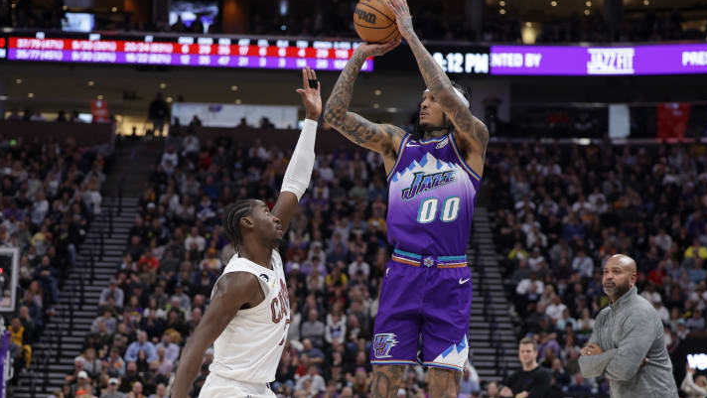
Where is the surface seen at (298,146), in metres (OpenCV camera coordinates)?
(-0.31, -0.29, 5.51)

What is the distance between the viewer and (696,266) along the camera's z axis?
65.6 feet

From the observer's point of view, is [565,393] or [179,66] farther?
[179,66]

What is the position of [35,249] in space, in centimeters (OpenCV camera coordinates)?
(-645, 103, 2011)

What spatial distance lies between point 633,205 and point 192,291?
1058cm

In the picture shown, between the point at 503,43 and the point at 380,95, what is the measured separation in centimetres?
529

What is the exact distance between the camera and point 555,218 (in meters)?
21.9

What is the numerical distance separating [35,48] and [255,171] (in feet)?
21.7

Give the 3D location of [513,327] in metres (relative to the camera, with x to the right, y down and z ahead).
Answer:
(3.15, 2.51, 19.48)

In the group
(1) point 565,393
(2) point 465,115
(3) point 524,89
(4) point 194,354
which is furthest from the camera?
(3) point 524,89

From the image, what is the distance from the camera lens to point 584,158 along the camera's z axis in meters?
25.4

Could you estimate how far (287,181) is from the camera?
18.2ft

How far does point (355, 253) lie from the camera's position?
1981 cm

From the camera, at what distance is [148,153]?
86.6ft

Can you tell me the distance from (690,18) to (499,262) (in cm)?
1146

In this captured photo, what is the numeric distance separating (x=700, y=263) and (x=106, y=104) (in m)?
16.8

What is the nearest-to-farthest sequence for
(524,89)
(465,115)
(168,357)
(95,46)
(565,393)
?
1. (465,115)
2. (565,393)
3. (168,357)
4. (95,46)
5. (524,89)

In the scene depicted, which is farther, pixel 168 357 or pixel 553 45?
pixel 553 45

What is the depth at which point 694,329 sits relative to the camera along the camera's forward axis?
18.0 m

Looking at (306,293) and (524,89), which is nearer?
(306,293)

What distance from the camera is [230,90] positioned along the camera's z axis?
30.2 metres

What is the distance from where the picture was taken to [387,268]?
606 centimetres

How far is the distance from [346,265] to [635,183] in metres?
8.53
